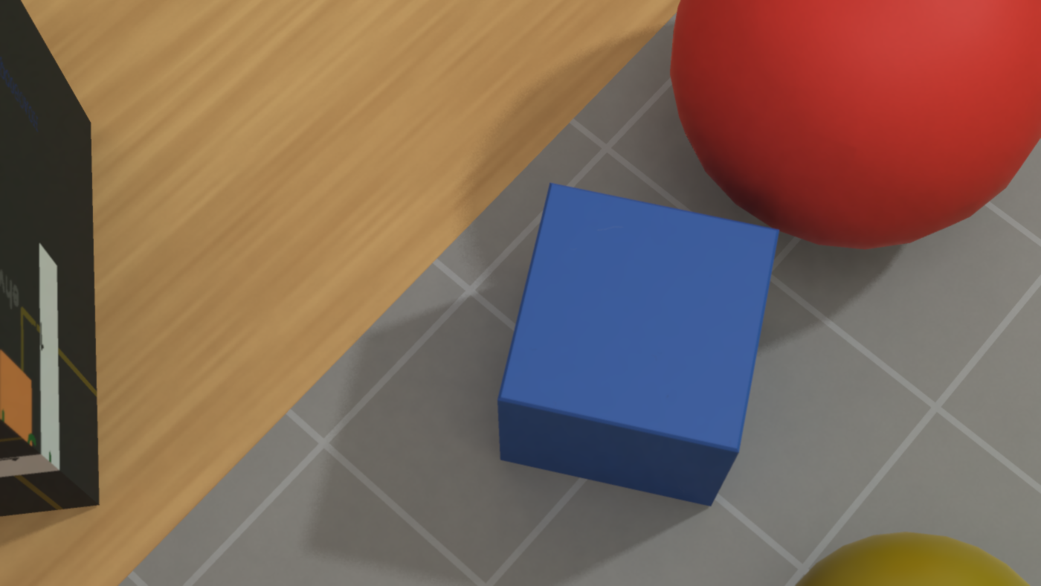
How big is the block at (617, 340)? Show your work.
Actual size: about 4.6 cm
Endpoints: (516, 320), (753, 369)
Size in the image = sqrt((753 - 516)^2 + (369 - 320)^2) = 242 px
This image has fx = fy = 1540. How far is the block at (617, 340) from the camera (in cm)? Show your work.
Depth = focal length * actual size / size in the image = 1540 * 4.6 / 242 = 29.3 cm
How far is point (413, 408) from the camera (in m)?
0.339
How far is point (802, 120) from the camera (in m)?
0.296
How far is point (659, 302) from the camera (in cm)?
29.8
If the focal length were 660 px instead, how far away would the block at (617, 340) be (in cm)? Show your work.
Depth = focal length * actual size / size in the image = 660 * 4.6 / 242 = 12.5 cm
